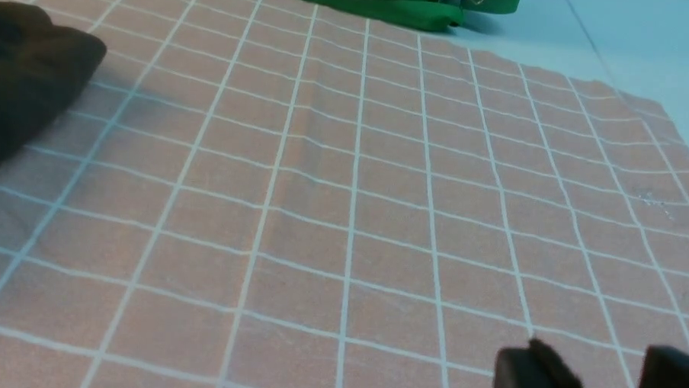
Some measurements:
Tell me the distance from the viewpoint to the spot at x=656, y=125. About 59.7 centimeters from the camera.
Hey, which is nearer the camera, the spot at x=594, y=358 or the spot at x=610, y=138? It's the spot at x=594, y=358.
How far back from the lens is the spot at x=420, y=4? 64.2 centimeters from the camera.
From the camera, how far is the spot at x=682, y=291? Estimated at 40.3 centimeters.
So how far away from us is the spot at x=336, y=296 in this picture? Approximately 32.4 centimeters.
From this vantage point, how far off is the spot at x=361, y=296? Its depth is about 32.8 centimeters.
